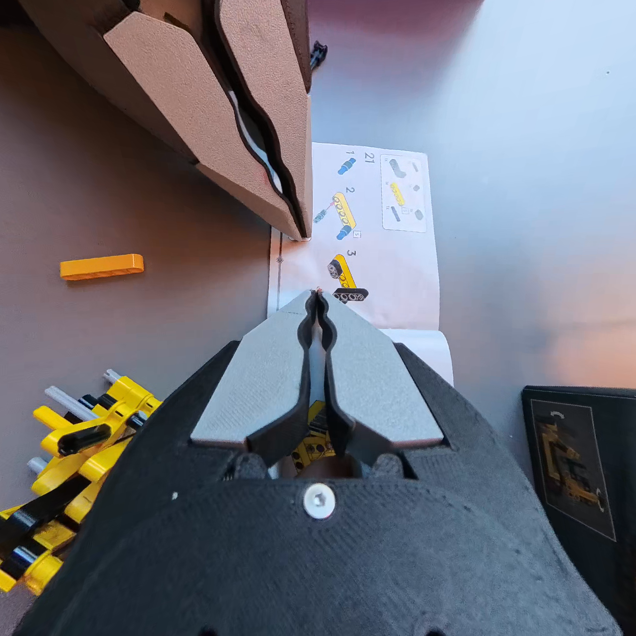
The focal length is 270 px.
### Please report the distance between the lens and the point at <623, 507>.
10.6 cm

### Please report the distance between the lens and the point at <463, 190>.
17.9 cm

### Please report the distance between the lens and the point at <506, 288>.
16.9 cm

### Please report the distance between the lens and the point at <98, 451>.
10.3 cm

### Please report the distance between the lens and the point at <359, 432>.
6.8 cm

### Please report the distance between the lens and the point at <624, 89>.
20.9 cm

